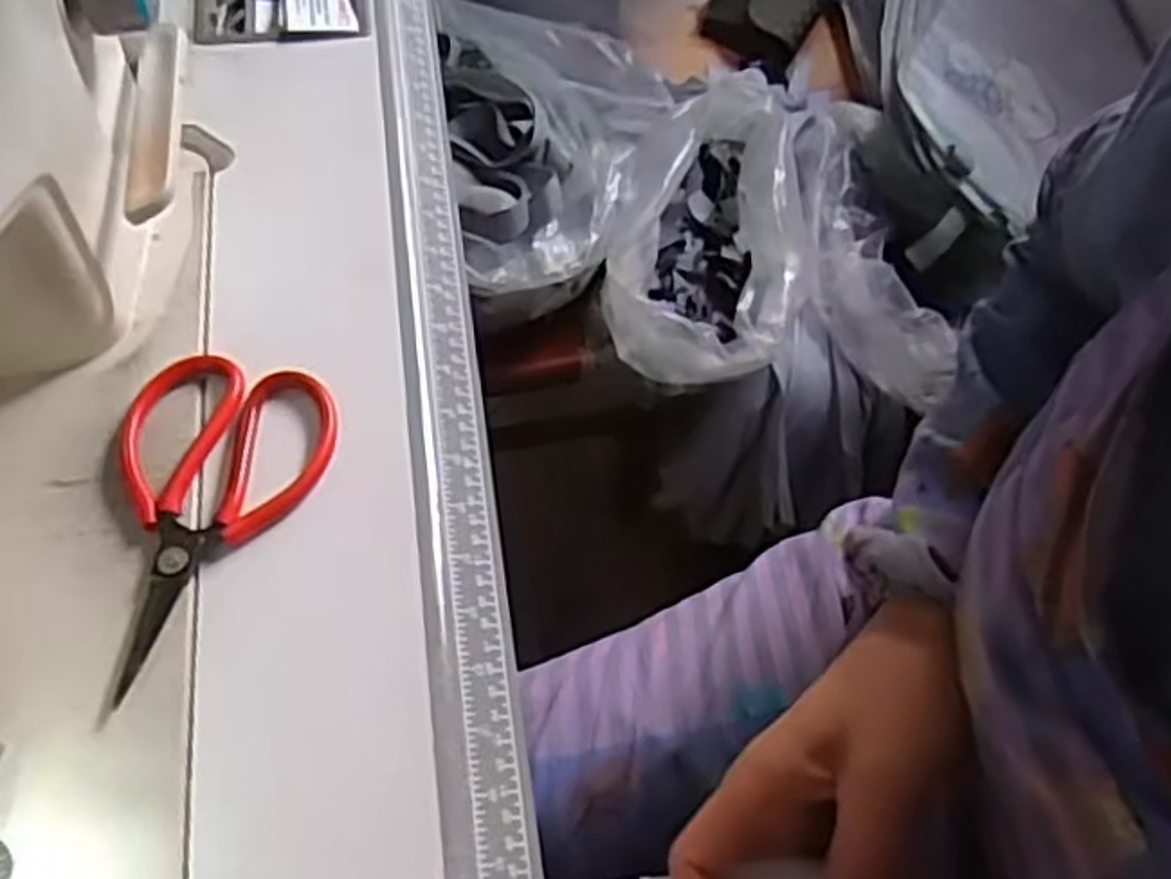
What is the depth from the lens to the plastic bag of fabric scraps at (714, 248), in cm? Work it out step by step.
Opposite edges: (736, 72), (683, 387)
Physical span across the line of sight ~ 28.4 cm
Apparent span = sqrt((736 - 683)**2 + (387 - 72)**2) = 319 px
Focal length ~ 1020 px
Depth = focal length * physical span / apparent span = 1020 * 28.4 / 319 = 90.8 cm
